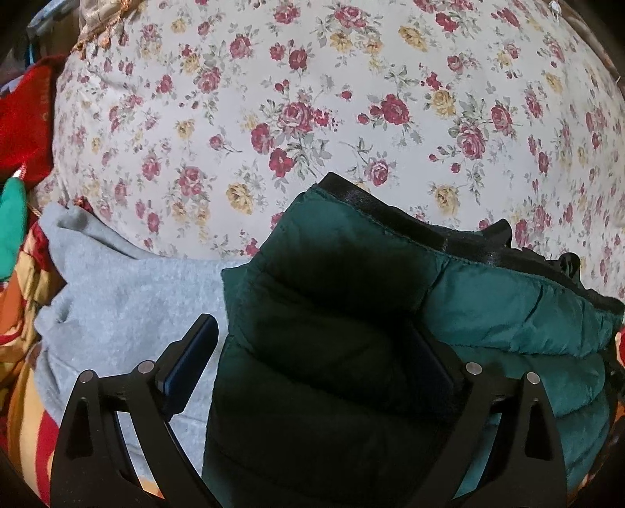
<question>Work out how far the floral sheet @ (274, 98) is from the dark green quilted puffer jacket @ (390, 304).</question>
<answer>18.2 centimetres.</answer>
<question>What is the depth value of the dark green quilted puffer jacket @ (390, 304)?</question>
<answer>11.1 centimetres.</answer>
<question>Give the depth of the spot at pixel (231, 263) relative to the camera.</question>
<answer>18.4 centimetres.</answer>
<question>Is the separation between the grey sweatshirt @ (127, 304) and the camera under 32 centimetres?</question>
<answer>Yep.</answer>
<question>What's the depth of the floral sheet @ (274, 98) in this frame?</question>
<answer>17.1 centimetres.</answer>
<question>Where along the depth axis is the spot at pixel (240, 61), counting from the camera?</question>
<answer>16.5 centimetres.</answer>
